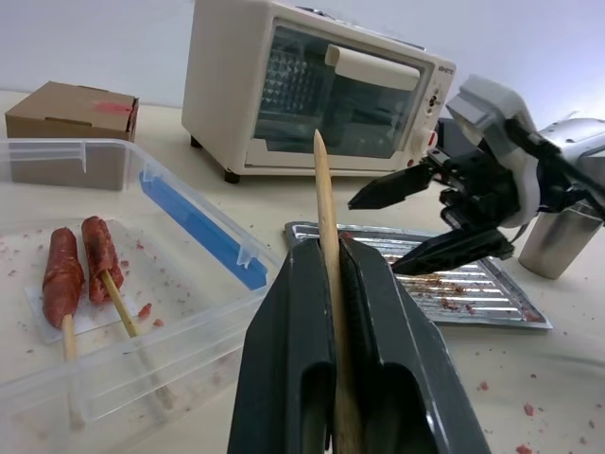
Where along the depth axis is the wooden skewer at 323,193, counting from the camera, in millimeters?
119 mm
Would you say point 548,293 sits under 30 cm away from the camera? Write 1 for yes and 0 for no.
0
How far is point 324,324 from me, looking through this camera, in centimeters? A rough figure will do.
6 cm
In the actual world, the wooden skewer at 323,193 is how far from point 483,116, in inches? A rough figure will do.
7 in
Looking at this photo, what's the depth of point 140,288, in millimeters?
263 mm
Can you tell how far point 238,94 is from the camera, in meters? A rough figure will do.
0.42 m
